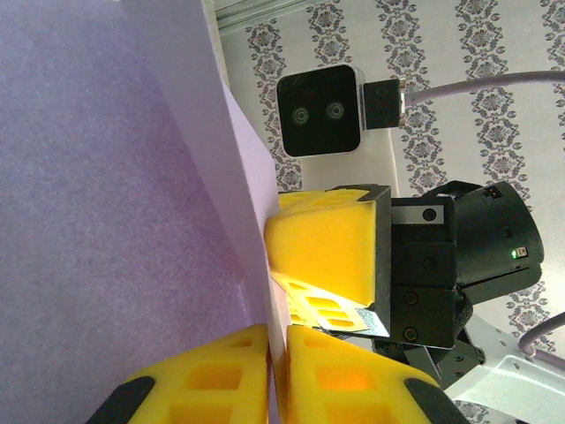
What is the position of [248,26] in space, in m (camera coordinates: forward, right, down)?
(0.734, -0.060, -0.402)

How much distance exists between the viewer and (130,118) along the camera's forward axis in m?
0.35

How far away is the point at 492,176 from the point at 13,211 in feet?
2.34

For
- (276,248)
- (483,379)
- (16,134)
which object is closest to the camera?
(276,248)

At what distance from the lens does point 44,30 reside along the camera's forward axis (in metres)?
0.26

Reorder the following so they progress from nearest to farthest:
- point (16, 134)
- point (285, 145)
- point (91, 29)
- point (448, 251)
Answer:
point (448, 251), point (285, 145), point (16, 134), point (91, 29)

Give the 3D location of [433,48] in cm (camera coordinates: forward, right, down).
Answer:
(65.3, 29.8, -31.7)

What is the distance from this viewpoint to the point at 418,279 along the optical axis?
15.5 cm

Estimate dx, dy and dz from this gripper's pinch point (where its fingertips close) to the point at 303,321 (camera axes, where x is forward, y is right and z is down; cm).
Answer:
(4.0, 0.9, 0.7)

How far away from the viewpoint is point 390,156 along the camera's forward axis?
176mm

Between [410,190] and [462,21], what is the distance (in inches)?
12.73

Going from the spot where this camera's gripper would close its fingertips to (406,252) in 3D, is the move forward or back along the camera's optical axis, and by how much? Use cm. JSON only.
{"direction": "forward", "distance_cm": 6.4}

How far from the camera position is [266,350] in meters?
0.07

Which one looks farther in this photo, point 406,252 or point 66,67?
point 66,67

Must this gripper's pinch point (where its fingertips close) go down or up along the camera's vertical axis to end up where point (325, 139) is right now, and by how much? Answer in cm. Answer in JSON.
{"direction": "up", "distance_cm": 7.2}

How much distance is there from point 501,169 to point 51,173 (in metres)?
0.70

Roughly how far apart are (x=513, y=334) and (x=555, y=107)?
16.44 inches

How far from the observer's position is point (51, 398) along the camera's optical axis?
0.21 m

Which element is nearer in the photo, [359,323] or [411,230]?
[359,323]

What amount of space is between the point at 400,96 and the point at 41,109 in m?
0.24

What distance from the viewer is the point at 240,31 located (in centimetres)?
74.2

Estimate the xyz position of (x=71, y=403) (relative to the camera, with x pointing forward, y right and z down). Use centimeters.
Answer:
(22.6, -13.5, 12.4)

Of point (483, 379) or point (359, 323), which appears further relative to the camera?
point (483, 379)

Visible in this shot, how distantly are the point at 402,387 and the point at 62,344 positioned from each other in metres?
0.24

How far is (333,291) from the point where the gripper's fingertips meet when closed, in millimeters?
20

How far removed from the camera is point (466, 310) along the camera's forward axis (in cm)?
23.5

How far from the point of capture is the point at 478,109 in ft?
2.10
